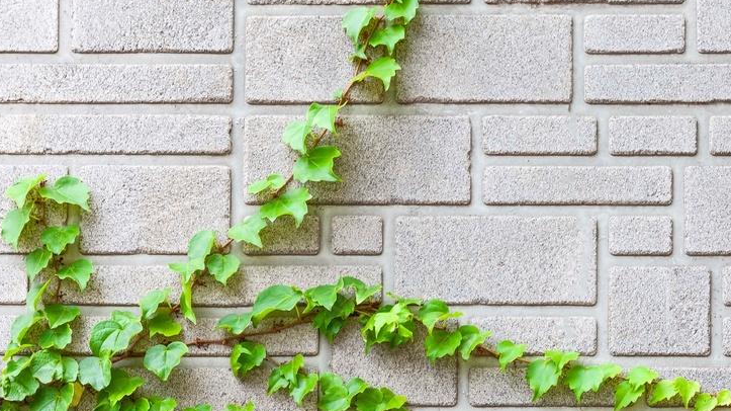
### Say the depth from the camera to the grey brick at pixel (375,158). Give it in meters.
1.325 meters

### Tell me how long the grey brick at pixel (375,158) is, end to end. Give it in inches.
11.4 inches

